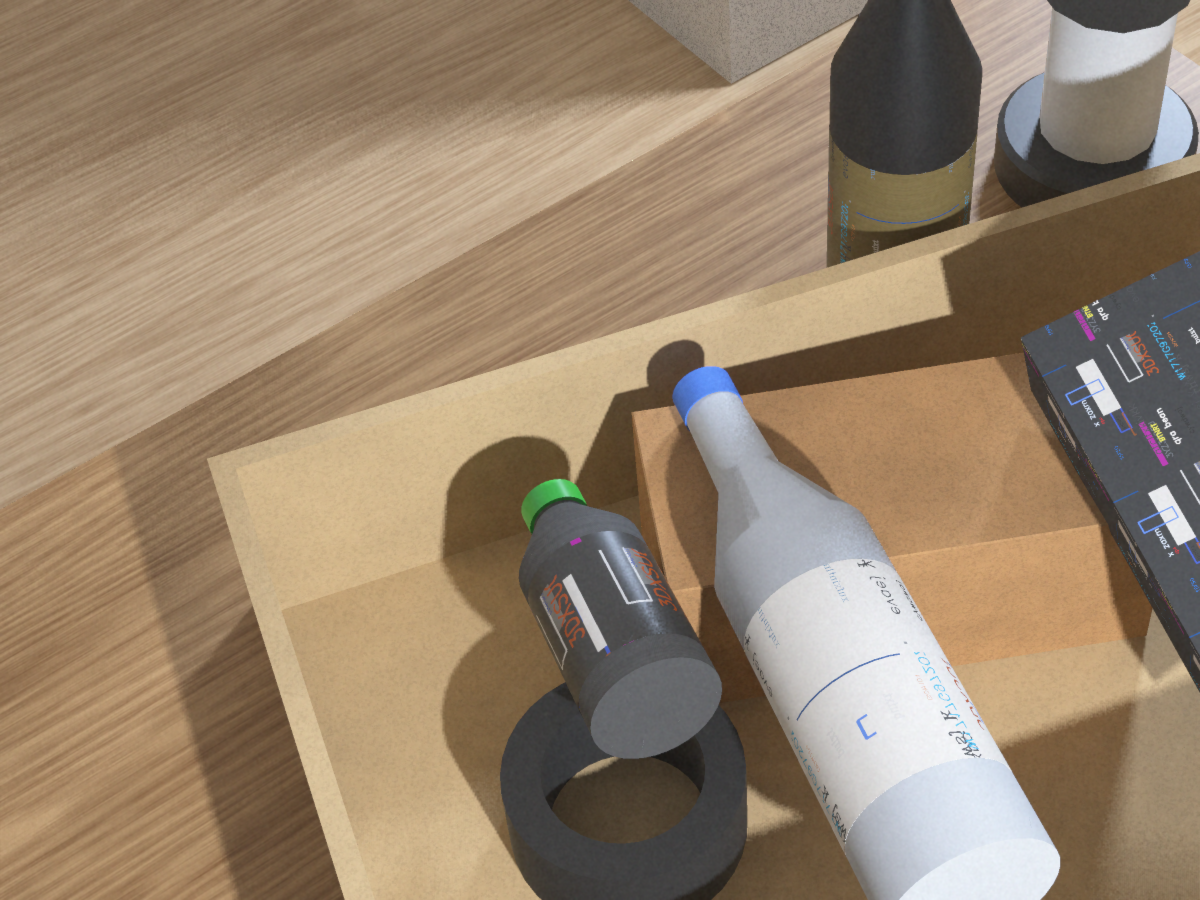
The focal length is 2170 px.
Is pixel (x=53, y=664) out past 0.6 m from the camera?
yes

Checking: how far is the bottle at (x=859, y=678) from pixel (x=1113, y=201) in metres? Leave out the unit.
0.356

What's the range from the camera to pixel (x=1156, y=267) in metres? Leave out the unit.
1.174

Estimate the distance between the camera and the bottle at (x=859, y=678). Answer in metres. Leave out the unit.
0.892

How far off is pixel (x=1054, y=885) from whoever took this picture in metres? Leave out the unit.
1.000

Estimate the camera's range to pixel (x=1113, y=201). Answer in metres. Leave out the unit.
1.121

